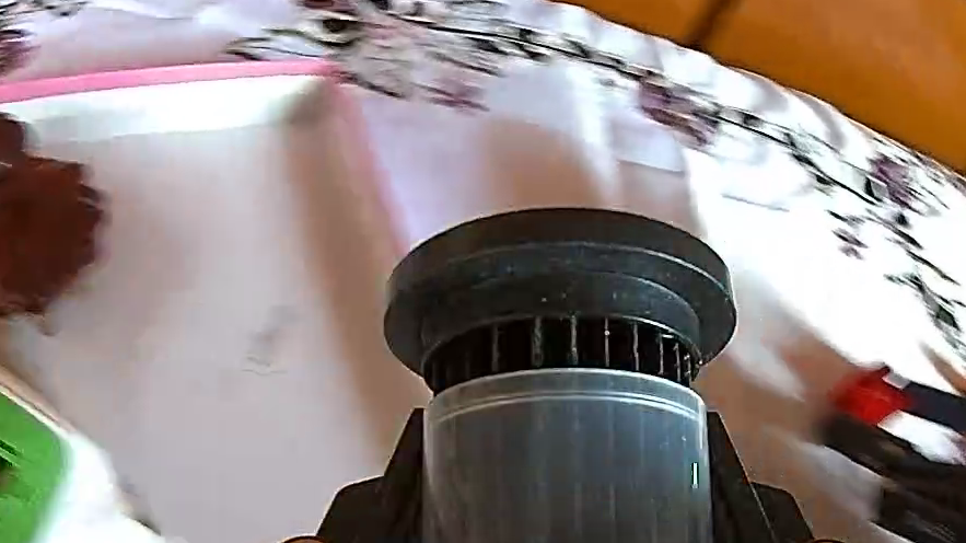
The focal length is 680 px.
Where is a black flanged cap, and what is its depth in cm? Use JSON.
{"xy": [546, 263], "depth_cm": 9.4}
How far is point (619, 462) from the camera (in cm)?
8.5
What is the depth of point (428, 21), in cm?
35.9
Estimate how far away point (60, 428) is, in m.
0.124
